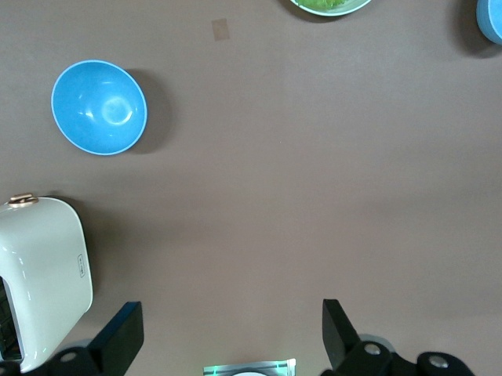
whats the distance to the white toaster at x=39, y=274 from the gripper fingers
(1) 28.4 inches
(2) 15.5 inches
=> (2) 15.5 inches
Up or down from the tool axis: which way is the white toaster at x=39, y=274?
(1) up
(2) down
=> (2) down
